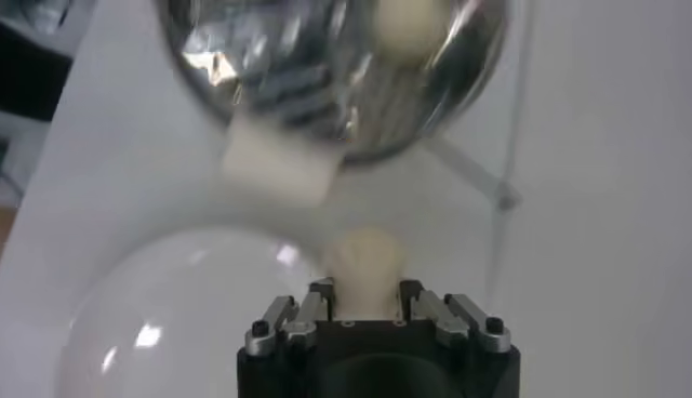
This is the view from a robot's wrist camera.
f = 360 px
Please report the distance between the lens and the point at <505, 219>. (Unit: millimetres) Just the number.
Answer:
533
Give me the range from the camera to the point at <79, 200>. (Unit: millimetres) Just the number.
Answer:
396
The point at <436, 151> — depth? (Unit: millimetres) Just the number.
Answer:
518
is the point at <639, 44> nearer to camera compared to the point at <170, 98>
Answer:
No
What's the z-distance of the point at <364, 79> from the camera? (Unit: millimetres) Just the number.
Answer:
341
distance from camera to the point at <625, 358>? (Unit: millimetres) Just the number.
Answer:
563
